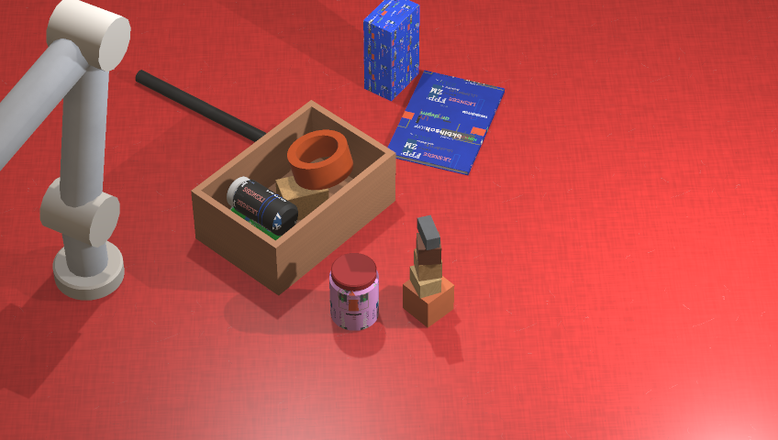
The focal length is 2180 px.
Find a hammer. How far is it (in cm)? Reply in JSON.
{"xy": [199, 105], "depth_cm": 400.1}
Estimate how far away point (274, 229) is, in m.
3.691
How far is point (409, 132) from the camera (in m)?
3.973
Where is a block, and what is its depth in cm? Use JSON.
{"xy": [428, 304], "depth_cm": 362.4}
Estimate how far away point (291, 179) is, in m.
3.819
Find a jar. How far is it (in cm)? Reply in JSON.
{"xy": [262, 205], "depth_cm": 369.8}
